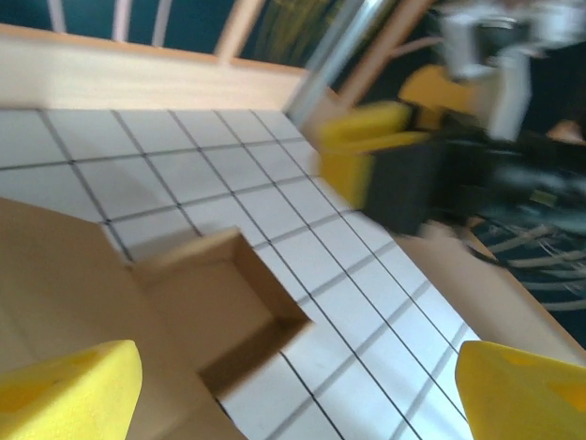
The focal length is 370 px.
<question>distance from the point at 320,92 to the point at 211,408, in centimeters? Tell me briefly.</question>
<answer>Looks like 69.8 centimeters.</answer>
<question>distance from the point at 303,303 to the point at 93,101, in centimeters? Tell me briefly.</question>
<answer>Looks like 41.8 centimeters.</answer>
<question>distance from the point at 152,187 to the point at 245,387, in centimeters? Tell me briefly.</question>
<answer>Looks like 28.9 centimeters.</answer>
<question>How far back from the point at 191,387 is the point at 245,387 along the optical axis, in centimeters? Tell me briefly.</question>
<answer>Just about 9.3 centimeters.</answer>
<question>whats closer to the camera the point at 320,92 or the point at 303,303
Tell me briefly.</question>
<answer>The point at 303,303 is the nearer one.</answer>
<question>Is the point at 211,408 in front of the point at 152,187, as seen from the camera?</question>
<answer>Yes</answer>
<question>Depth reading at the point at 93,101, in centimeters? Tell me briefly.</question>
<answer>I'd say 53.3 centimeters.</answer>
